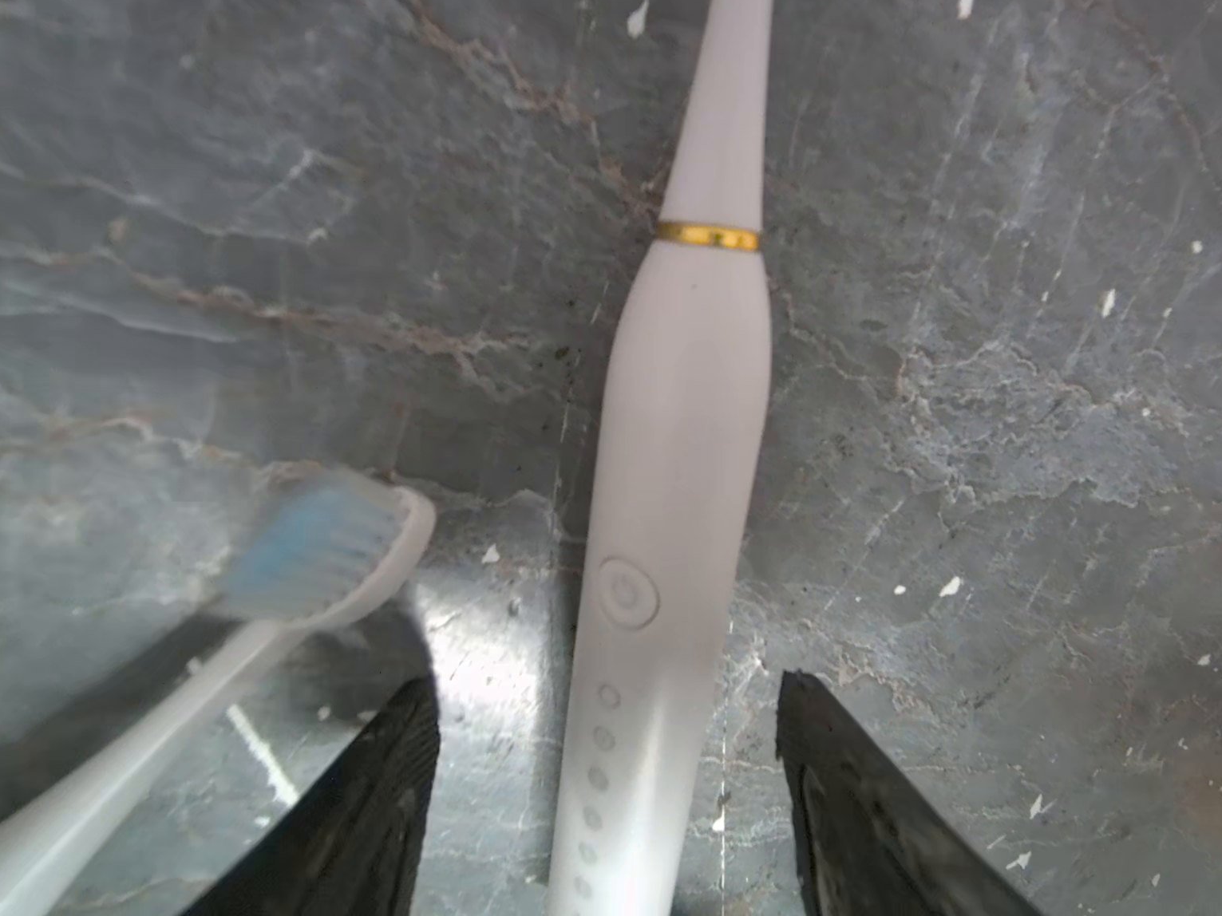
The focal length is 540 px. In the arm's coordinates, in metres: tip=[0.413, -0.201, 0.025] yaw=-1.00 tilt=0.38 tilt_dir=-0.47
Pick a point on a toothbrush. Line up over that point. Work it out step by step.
Toothbrush: pixel (709, 235)
Where the gripper would land: (610, 719)
Offset right in the image ≈ 0.011 m
Offset up in the image ≈ 0.077 m
Image right, in the arm's axes = (cos(yaw), sin(yaw)) = (cos(-1.00), sin(-1.00)) = (0.540, -0.841)
Image up, in the arm's axes = (-sin(yaw), cos(yaw)) = (0.841, 0.540)
Move = offset right × image right + offset up × image up = 0.011 × (0.540, -0.841) + 0.077 × (0.841, 0.540) = (0.071, 0.032) m
New position = tip + move = (0.413, -0.201) + (0.071, 0.032) = (0.484, -0.169) m
Distance to move = √(0.071² + 0.032²) = 0.078 m
Lined up before the move (within 0.02 m)? 0.078 ≥ 0.02, so no
